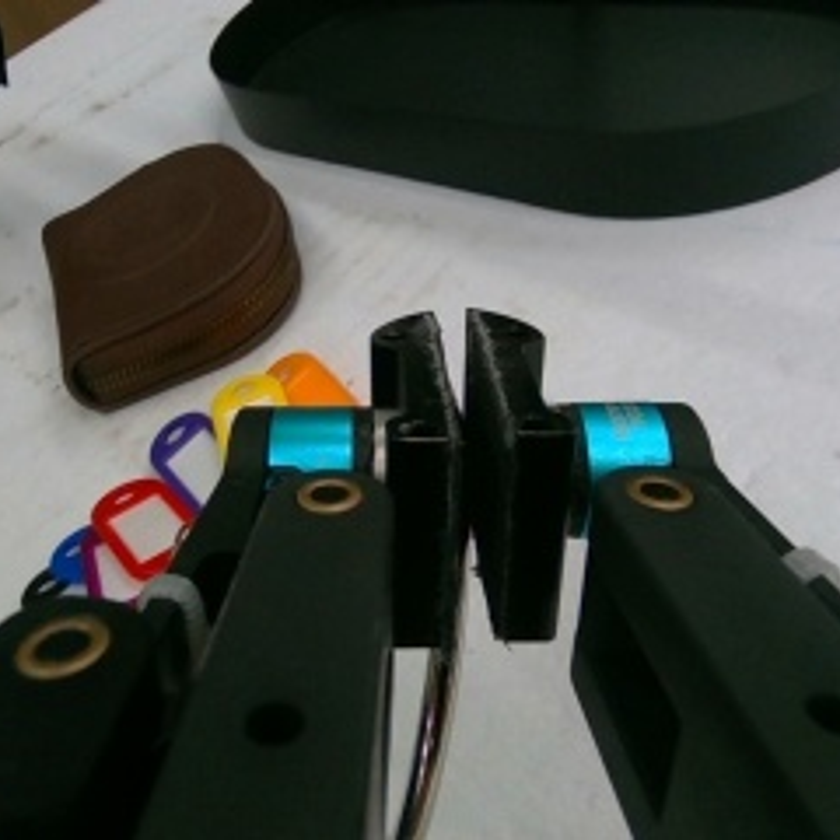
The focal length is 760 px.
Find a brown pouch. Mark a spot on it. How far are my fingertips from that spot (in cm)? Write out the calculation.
Where the fingertips would meet: pixel (448, 463), depth ≈ 11.2 cm
Brown pouch: pixel (173, 264), depth ≈ 24.4 cm
Forward = object depth − fingertip depth = 24.4 − 11.2 = 13.2 cm
Right of the fingertips ≈ -7.8 cm
Down from the fingertips ≈ -5.6 cm
Total distance = √(forward² + right² + down²) = √(13.2² + (-7.8)² + (-5.6)²) = 16.3 cm
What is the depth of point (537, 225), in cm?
24.4
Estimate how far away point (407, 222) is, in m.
0.267
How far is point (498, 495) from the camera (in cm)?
8.3
